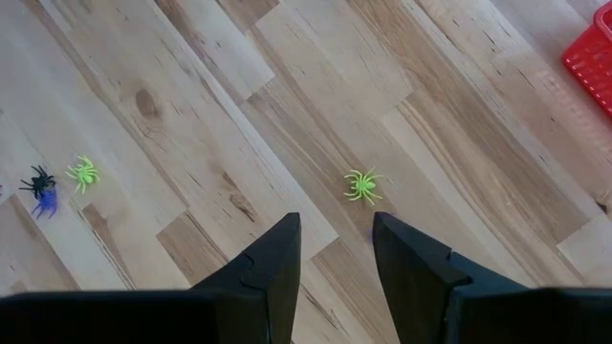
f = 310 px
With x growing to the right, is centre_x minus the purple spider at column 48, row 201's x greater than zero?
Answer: yes
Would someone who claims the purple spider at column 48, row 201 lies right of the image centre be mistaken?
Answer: yes
